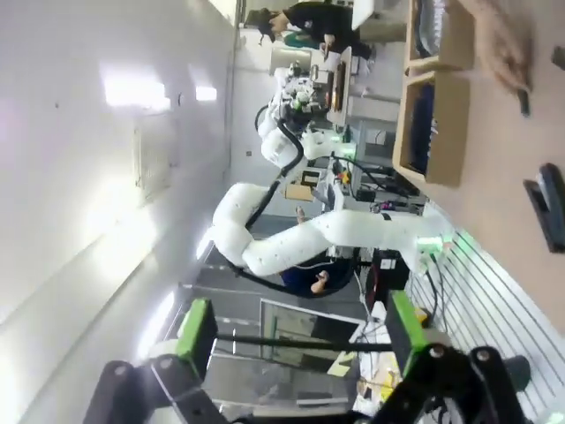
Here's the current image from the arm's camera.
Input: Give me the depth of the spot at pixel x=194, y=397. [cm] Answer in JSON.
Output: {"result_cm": 8.1}
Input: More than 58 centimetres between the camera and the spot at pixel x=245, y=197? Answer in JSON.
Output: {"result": true}
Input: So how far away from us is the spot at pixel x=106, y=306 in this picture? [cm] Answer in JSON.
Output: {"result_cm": 217.5}
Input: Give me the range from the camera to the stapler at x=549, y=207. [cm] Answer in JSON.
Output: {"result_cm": 31.3}
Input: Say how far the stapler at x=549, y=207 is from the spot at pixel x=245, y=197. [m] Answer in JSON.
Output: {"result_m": 0.869}
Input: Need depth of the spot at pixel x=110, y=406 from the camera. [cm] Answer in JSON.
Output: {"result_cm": 7.4}
